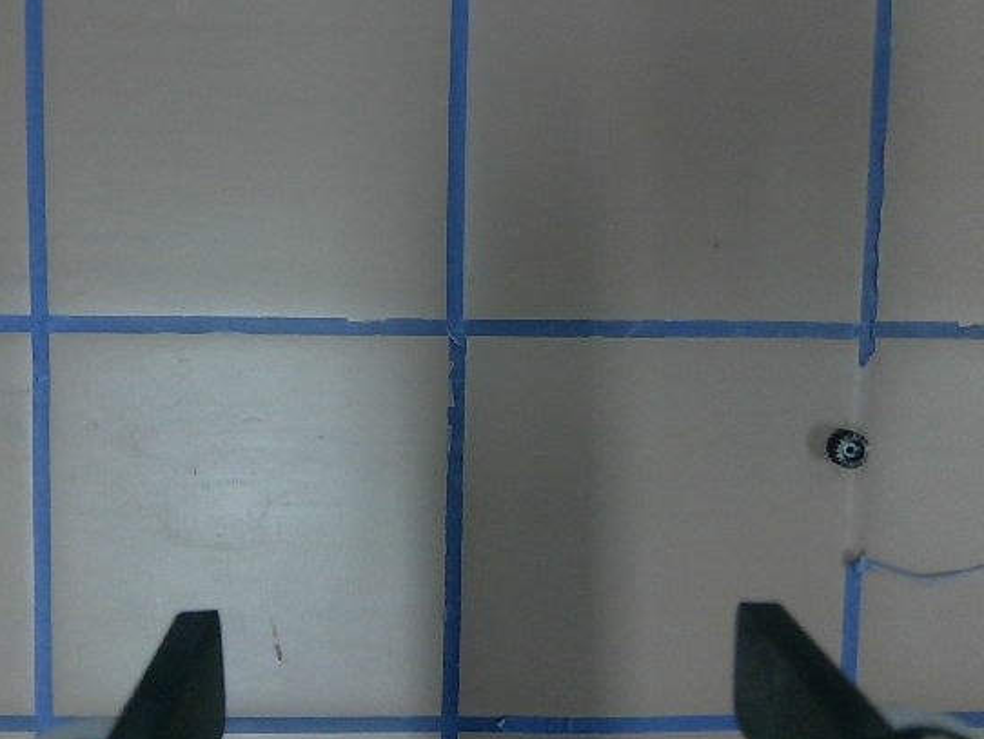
Compared with the jaws, the small black toothed bearing gear is off to the right.
To be level with the small black toothed bearing gear, the gripper must still advance 33 cm.
